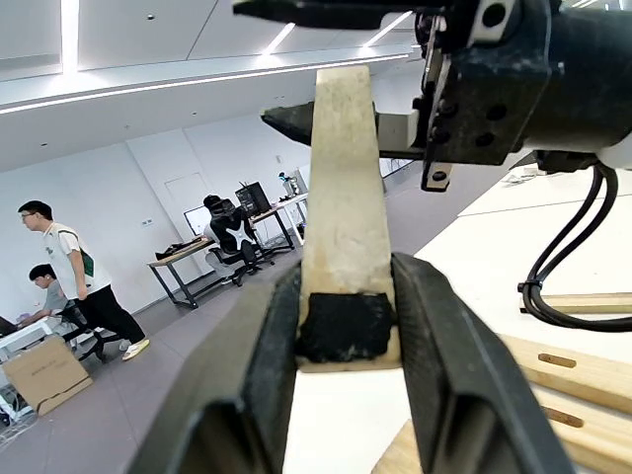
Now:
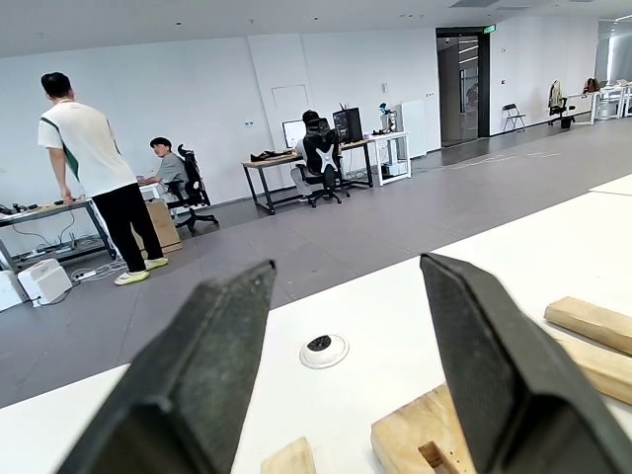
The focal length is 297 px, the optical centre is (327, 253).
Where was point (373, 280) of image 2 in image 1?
hidden
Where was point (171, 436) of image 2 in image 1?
on the gripper
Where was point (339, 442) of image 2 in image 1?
out of view
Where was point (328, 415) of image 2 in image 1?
out of view
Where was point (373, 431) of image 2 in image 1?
out of view
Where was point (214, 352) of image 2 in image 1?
on the gripper
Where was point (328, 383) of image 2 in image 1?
out of view
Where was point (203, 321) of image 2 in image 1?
on the gripper
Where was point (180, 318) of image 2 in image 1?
on the gripper
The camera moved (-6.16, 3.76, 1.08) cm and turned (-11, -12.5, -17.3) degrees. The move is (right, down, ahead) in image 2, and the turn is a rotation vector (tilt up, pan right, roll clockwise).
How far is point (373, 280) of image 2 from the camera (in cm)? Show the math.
Same point in image 1: hidden, so can't triangulate
Depth by eye ≈ 45.9 cm
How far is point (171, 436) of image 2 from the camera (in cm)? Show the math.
Same point in image 1: it moves with the camera, so can't triangulate
Depth by eye ≈ 5.2 cm
